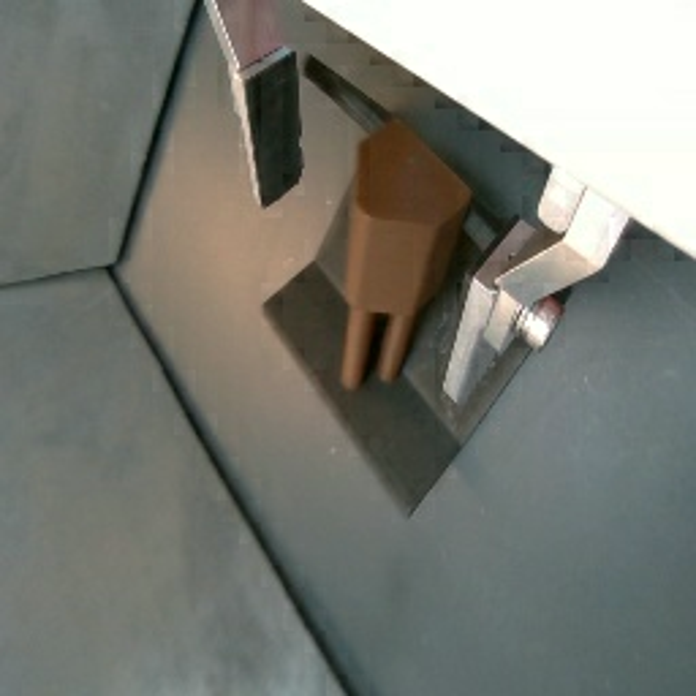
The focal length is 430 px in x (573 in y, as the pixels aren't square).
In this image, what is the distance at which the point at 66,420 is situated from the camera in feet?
1.106

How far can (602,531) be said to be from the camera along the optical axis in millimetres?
195

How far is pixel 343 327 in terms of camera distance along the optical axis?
0.243 m

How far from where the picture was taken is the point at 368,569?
10.47 inches

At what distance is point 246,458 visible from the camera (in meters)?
0.316

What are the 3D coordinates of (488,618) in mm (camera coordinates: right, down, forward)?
(80, 110, 227)

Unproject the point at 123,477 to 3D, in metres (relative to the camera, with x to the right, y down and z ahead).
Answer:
(-0.165, 0.074, 0.321)

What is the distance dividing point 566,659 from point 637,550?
55 mm

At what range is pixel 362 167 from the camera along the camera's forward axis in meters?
0.151

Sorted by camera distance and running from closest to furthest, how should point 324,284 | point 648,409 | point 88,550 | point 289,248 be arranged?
point 648,409
point 324,284
point 289,248
point 88,550

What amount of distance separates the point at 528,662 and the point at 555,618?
2.5 centimetres

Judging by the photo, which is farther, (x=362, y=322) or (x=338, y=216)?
(x=338, y=216)

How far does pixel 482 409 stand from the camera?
21.3 cm

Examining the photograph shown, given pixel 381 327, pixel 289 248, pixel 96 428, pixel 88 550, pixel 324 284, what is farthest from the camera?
pixel 96 428

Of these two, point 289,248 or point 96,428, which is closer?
point 289,248

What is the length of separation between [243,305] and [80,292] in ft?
0.589

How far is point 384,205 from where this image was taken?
14.4 centimetres

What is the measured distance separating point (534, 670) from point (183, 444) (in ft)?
0.846

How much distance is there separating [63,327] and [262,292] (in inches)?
7.91

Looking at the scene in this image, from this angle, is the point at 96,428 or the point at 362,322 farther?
the point at 96,428

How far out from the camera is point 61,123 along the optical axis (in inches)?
12.85

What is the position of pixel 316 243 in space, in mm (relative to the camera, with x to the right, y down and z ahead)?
(-15, -49, 267)

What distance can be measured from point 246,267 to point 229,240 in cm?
2.2
